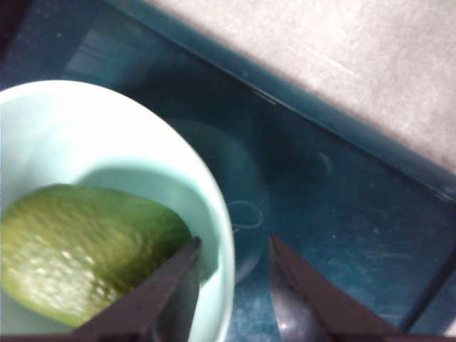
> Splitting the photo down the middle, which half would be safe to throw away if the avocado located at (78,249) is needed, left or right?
right
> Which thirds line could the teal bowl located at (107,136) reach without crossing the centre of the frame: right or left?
left
